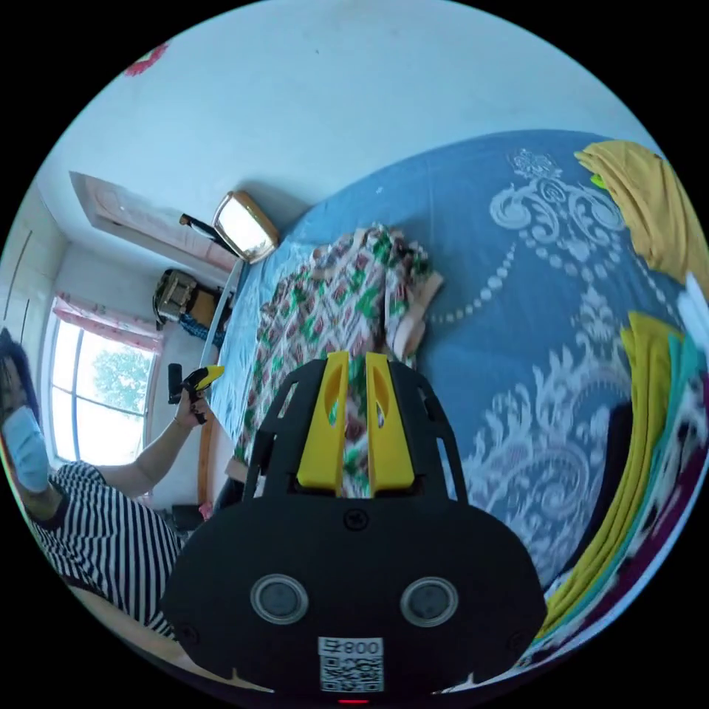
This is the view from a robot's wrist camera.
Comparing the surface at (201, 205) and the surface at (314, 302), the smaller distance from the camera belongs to the surface at (314, 302).
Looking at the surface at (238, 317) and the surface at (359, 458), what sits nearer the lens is the surface at (359, 458).
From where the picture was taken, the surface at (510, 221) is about 24.2 cm away.
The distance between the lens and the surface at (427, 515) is 4.5 cm.
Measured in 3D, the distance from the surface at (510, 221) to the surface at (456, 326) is 21.9 cm.
